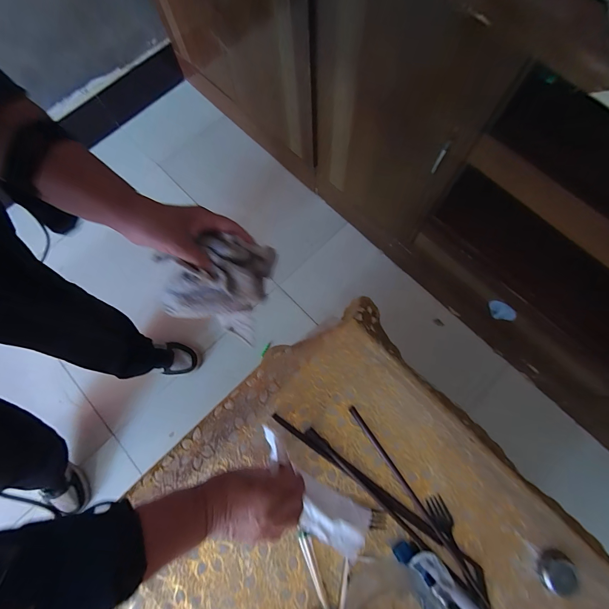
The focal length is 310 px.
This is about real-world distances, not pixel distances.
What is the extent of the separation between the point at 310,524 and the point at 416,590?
13.4cm

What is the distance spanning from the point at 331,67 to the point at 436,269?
49.9 centimetres

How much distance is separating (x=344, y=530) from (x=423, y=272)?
2.163ft

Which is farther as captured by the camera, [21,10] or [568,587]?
[21,10]

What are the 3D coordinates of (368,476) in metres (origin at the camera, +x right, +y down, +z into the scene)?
(0.080, 0.214, 0.387)

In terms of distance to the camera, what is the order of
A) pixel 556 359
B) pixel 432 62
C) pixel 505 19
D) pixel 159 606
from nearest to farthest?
pixel 505 19 → pixel 159 606 → pixel 432 62 → pixel 556 359

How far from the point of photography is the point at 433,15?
0.361 metres

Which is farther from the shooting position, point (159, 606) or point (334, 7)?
point (334, 7)

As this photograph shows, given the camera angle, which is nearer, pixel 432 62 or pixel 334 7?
pixel 432 62

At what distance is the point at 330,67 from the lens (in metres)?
0.601

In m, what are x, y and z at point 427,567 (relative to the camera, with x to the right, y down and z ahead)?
(0.137, 0.292, 0.346)

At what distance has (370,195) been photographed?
80.4 cm

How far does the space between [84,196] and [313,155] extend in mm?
676

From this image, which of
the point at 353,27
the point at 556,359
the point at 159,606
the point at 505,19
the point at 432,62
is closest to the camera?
the point at 505,19

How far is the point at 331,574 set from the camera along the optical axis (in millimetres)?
363

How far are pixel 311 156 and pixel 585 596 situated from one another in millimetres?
942

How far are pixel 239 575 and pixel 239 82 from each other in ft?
3.341

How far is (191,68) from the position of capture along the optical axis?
954 mm

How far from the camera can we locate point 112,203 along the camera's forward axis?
0.294m

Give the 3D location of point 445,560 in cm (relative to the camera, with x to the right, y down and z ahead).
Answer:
(16.1, 29.3, 35.5)

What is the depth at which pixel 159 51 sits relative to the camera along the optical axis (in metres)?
0.939

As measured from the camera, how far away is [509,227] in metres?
0.586

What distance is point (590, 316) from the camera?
22.54 inches
